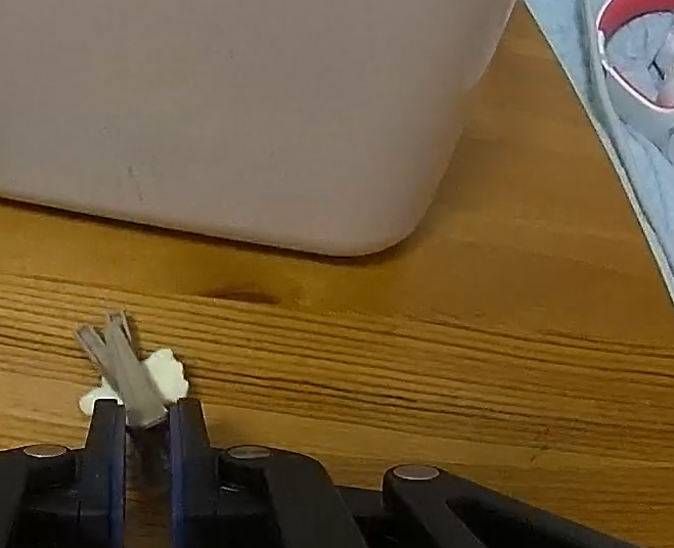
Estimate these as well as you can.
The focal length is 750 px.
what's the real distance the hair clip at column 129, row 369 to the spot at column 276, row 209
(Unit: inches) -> 2.6 in or so.
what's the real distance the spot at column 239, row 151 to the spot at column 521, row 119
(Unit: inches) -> 6.9 in or so.
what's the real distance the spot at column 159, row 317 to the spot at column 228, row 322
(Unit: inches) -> 0.8 in or so.
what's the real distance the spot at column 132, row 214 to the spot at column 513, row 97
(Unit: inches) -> 7.9 in or so.
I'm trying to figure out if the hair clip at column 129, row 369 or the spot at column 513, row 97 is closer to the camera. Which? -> The hair clip at column 129, row 369 is nearer.
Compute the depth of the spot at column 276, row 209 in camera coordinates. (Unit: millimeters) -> Roughly 218 mm from the viewpoint.
